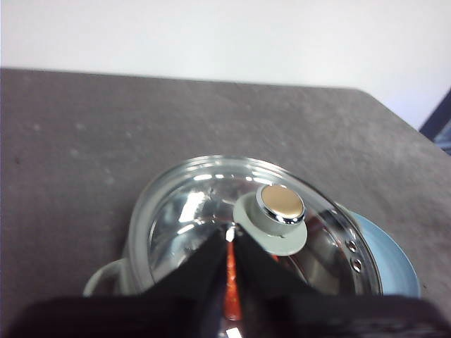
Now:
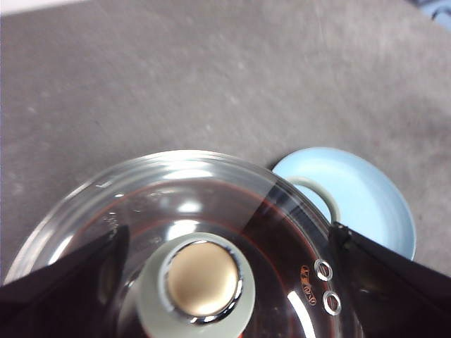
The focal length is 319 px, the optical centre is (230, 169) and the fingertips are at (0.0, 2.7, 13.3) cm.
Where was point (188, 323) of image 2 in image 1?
[273, 218]
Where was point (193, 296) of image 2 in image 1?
[277, 207]
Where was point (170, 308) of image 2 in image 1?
[263, 209]
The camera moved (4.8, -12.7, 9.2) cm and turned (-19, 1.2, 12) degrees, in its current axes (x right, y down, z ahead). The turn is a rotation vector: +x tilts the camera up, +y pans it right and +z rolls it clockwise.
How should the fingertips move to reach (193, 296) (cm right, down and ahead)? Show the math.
Match in image 1: (277, 207)
Lens distortion: small
With the camera's turn undone = (277, 207) rotated by (19, -1.2, -12) degrees = (267, 91)
Parallax in y = 91 − 296 = -205 px
Pixels from centre = 91 − 169 = -78 px
Depth = (focal length × move down − pixels from centre × move ahead) / parallax = (319 × (-12.7) − (-78) × 9.2) / (-205) = (-4051.3 − (-717.6)) / (-205) = -3333.7 / (-205) = 16.3 cm
Right of the camera = (x − centre x) × depth / focal length = (193 − 230) × 16.3 / 319 = -1.9 cm
Down from the camera = (y − centre y) × depth / focal length = (296 − 169) × 16.3 / 319 = 6.5 cm
From the fingertips = (right, down, depth) − fingertips = (-1.9, 6.5, 16.3) − (0.0, 2.7, 13.3) = (-1.9, 3.8, 3.0) cm
Between the fingers? no
